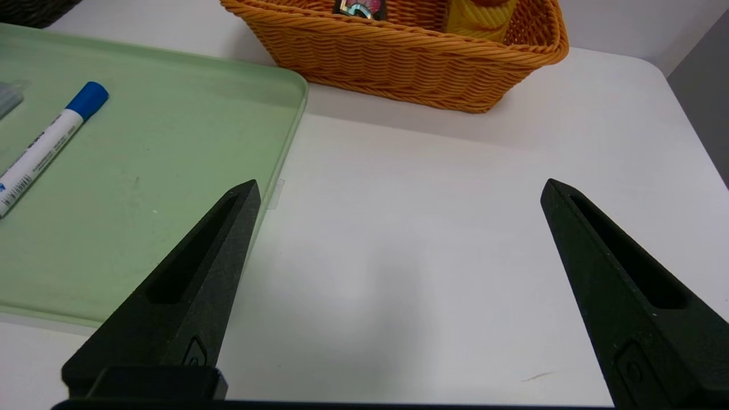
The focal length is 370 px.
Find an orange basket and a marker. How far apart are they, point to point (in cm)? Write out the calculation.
Orange basket: pixel (390, 58), depth ≈ 32.2 cm
Marker: pixel (24, 171), depth ≈ 26.5 cm
Difference in the image plane ≈ 28.9 cm
Depth difference = 32.2 - 26.5 = 5.7 cm
Straight-line distance = √(difference in the image plane² + depth difference²) = √(28.9² + 5.7²) = 29.5 cm
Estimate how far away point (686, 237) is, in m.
0.30
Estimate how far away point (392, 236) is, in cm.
27.9
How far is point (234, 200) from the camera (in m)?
0.10
